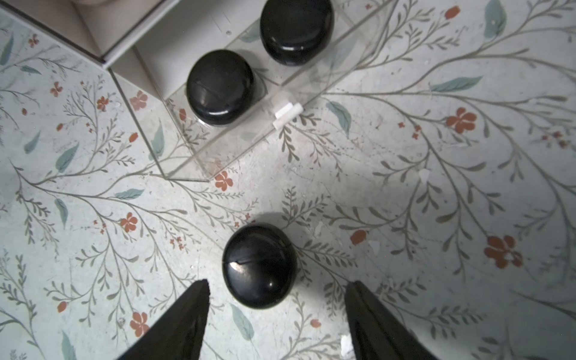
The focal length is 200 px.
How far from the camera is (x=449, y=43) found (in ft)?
0.44

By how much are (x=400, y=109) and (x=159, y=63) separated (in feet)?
0.62

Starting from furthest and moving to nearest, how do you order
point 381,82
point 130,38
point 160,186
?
point 160,186, point 381,82, point 130,38

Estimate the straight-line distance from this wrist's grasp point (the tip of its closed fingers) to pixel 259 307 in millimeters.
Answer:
39

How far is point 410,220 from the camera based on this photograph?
5.06 inches

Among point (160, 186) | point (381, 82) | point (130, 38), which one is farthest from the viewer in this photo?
point (160, 186)

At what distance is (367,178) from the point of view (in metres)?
0.14

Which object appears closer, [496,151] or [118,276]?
[496,151]

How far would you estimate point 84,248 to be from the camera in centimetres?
17.2

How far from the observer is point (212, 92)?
5.33 inches

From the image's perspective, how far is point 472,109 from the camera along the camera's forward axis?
127 mm

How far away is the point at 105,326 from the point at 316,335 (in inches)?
6.60

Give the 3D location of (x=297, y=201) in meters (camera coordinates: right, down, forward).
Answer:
(0.013, 0.016, 0.143)

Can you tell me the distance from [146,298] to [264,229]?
0.373 ft

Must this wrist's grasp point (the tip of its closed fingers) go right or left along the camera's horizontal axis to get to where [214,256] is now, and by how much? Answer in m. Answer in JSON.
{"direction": "left", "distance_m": 0.049}

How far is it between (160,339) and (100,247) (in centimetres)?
15.7

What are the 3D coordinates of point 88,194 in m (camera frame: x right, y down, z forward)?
(-0.166, 0.015, 0.176)

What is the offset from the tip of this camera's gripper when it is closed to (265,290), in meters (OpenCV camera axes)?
(-0.009, 0.014, 0.027)

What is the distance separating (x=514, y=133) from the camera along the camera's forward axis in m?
0.12

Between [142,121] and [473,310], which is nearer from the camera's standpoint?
[473,310]

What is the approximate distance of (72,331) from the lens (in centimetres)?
16.7

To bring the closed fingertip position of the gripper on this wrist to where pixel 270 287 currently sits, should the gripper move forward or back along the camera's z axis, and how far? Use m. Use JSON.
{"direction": "forward", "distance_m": 0.026}

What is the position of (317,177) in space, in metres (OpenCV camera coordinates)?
(0.027, 0.001, 0.142)

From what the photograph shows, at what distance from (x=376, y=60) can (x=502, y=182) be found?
105mm

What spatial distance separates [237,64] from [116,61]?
0.08 meters

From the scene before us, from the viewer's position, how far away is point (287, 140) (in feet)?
0.48

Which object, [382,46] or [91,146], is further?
[91,146]
